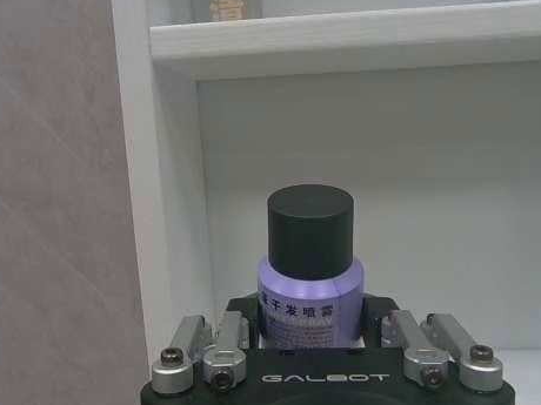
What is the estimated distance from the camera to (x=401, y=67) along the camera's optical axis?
29.5 cm

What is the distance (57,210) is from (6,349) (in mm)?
126

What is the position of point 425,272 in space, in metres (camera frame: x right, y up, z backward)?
(0.112, -0.051, -0.330)

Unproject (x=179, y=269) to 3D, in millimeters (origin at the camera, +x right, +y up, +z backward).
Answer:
(-52, -39, -267)

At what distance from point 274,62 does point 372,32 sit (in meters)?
0.060

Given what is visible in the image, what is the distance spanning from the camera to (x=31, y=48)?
340 mm

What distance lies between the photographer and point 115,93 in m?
0.337

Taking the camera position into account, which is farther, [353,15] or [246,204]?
[246,204]

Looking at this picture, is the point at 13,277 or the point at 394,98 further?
the point at 13,277

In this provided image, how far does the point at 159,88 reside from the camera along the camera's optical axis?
0.247m

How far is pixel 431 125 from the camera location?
0.314 metres

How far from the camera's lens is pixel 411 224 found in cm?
32.6

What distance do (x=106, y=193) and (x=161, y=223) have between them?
125 millimetres

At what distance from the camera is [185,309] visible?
0.276 metres

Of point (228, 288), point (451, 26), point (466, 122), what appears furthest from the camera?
point (228, 288)

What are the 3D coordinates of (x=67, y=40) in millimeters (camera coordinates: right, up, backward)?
(-147, 118, -336)

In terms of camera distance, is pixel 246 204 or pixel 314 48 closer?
pixel 314 48

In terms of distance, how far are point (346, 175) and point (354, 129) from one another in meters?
0.033

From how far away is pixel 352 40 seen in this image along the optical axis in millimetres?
225

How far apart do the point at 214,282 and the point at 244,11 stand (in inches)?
7.43

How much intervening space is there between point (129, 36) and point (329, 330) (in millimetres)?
171

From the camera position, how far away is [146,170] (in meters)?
0.240

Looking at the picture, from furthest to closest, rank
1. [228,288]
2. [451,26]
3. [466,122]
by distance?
[228,288]
[466,122]
[451,26]
